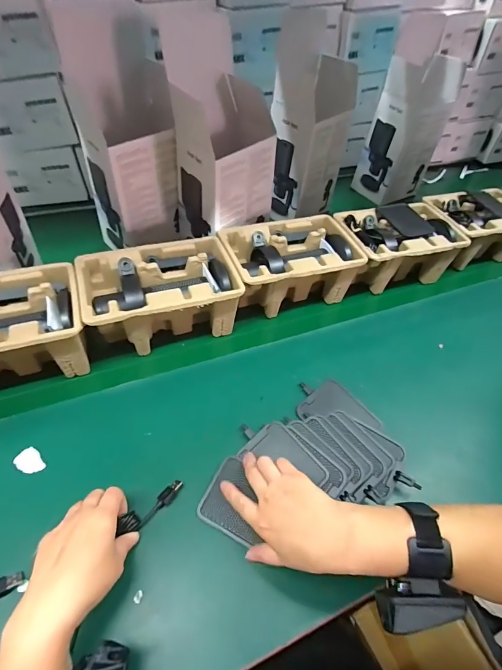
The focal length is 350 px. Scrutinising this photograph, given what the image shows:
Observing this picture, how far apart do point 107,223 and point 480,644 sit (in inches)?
30.66

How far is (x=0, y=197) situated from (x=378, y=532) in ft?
2.09

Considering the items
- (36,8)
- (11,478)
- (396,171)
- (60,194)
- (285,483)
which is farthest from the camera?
(396,171)

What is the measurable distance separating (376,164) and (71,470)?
0.95 metres

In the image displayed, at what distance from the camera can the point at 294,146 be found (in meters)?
0.72

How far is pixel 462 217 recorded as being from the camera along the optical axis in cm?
74.9

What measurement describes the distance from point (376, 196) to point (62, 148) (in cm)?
75.1

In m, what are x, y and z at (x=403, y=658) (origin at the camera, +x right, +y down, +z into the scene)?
(0.170, 0.361, 0.394)

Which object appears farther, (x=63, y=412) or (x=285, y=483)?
(x=63, y=412)

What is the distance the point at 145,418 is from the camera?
478 mm

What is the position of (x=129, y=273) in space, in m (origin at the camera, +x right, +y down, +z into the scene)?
(-0.189, -0.095, 0.549)

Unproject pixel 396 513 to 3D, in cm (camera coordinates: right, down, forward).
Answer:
(12.8, 15.7, 31.1)

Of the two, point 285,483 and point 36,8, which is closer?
point 285,483

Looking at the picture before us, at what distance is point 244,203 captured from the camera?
2.050ft

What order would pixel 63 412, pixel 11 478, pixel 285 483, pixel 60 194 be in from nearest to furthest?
1. pixel 285 483
2. pixel 11 478
3. pixel 63 412
4. pixel 60 194

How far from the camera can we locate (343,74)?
72.1 centimetres

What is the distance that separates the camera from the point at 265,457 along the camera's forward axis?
0.40 metres

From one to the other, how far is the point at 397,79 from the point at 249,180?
48.8cm

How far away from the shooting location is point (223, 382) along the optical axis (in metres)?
0.53

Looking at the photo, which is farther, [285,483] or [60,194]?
[60,194]

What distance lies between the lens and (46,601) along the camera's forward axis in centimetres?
27.4

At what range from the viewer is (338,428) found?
0.47 metres

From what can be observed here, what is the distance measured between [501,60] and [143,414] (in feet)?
4.44
